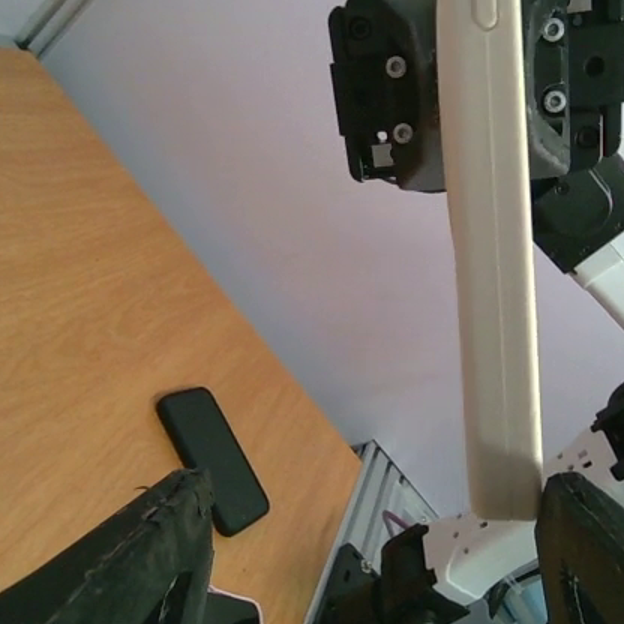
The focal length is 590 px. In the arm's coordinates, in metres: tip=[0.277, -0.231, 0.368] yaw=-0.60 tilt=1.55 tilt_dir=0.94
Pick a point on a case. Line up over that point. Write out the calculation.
Case: pixel (500, 270)
Where the gripper would land: (374, 503)
Offset right in the image ≈ -0.013 m, after correcting for the viewing angle (in raw pixels, the point is right of the landing spot)
Offset up in the image ≈ 0.015 m
Image right, in the arm's axes = (cos(yaw), sin(yaw)) = (cos(-0.60), sin(-0.60)) = (0.825, -0.565)
Image up, in the arm's axes = (-sin(yaw), cos(yaw)) = (0.565, 0.825)
Move = offset right × image right + offset up × image up = -0.013 × (0.825, -0.565) + 0.015 × (0.565, 0.825) = (-0.002, 0.020) m
Goal = tip + move = (0.277, -0.231) + (-0.002, 0.020) = (0.275, -0.211) m
Distance to move = √((-0.002)² + 0.020²) = 0.02010 m
Already lined up (within 0.02 m)? 0.02010 ≥ 0.02, so no
